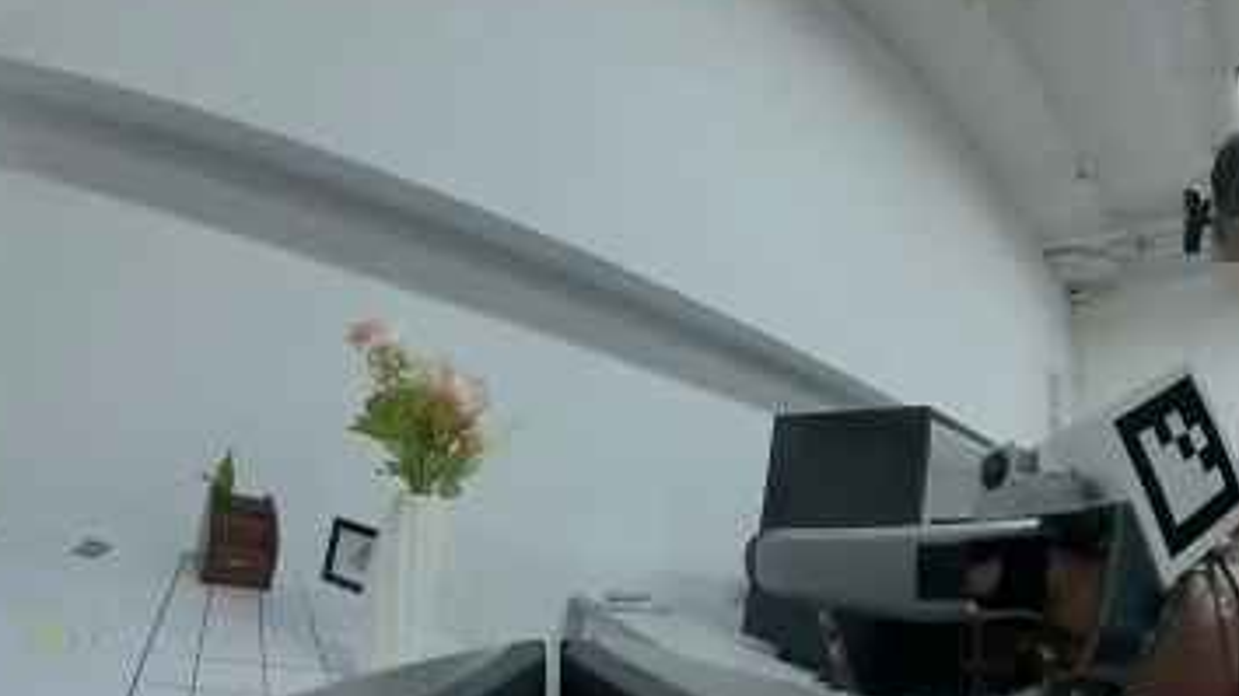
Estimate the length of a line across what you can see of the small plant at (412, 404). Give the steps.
Physical size ≈ 10.8 cm
Edge pixels: (385, 452), (437, 361)
Size in pixels = √((437 - 385)² + (452 - 361)²) = 105 px
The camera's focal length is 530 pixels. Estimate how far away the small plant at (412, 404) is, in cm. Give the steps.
Depth = focal length × physical size / size in pixels = 530 × 10.8 / 105 = 54.5 cm
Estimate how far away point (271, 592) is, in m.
0.686
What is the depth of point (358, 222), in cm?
97.6
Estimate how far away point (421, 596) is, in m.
0.504
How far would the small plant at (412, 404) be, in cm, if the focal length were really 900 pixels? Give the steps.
Depth = focal length × physical size / size in pixels = 900 × 10.8 / 105 = 92.6 cm
